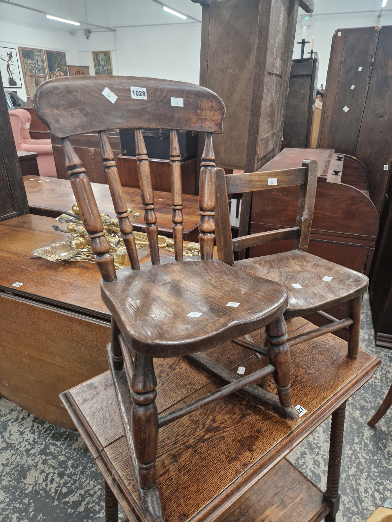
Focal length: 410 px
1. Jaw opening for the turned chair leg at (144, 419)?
3.9 centimetres
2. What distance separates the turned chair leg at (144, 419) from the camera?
63.3 centimetres
